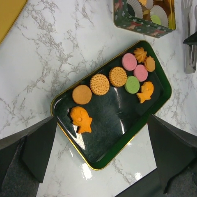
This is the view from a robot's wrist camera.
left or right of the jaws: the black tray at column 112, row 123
right
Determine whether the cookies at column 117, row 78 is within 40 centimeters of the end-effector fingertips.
yes
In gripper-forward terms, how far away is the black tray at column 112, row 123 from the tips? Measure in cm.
approximately 11.7 centimeters
